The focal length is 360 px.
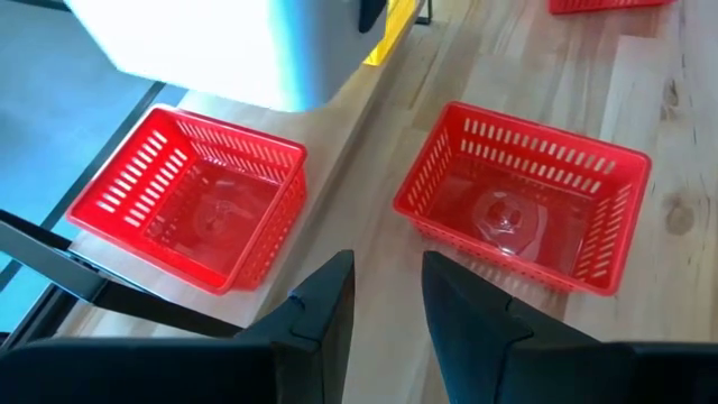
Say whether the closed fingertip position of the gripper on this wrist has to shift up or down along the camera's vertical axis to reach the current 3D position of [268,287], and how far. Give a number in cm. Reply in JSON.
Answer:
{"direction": "down", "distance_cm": 4.3}

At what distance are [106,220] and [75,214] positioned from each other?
0.069ft

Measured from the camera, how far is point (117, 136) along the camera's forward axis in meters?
1.605

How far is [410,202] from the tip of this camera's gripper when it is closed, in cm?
18.1

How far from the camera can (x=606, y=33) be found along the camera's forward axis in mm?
390

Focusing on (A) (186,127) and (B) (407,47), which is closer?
(A) (186,127)

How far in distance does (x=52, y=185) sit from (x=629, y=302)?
199.2cm

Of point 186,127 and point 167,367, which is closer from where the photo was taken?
point 167,367

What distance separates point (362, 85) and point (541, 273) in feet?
0.756

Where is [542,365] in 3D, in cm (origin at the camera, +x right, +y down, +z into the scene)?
(2.5, 2.2, 5.0)

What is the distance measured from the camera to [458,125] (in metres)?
0.317

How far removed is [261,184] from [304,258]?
79 mm

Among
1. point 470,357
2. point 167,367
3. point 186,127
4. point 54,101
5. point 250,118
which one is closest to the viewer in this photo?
point 167,367

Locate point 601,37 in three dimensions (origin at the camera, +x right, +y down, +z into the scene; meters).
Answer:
(0.259, -0.181, 0.388)

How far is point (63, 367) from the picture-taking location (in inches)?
1.34

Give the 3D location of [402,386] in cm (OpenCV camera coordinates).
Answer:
(3.0, 13.4, 26.7)

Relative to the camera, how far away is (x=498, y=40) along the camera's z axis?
16.05 inches

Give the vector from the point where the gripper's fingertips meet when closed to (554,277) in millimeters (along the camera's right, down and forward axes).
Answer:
(121, 30, 136)

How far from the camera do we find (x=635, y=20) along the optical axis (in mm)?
394

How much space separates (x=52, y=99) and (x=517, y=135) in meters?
2.301

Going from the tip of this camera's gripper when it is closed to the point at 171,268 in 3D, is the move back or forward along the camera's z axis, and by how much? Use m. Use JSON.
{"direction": "forward", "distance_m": 0.128}

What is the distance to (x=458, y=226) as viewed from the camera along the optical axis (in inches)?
12.36

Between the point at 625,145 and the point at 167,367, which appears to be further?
the point at 625,145

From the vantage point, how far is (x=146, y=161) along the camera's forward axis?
30.2 centimetres

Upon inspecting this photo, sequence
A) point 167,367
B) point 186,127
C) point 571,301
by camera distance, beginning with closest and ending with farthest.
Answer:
point 167,367 < point 571,301 < point 186,127

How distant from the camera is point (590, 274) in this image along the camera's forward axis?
0.826ft

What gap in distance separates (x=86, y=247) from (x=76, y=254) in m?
0.010
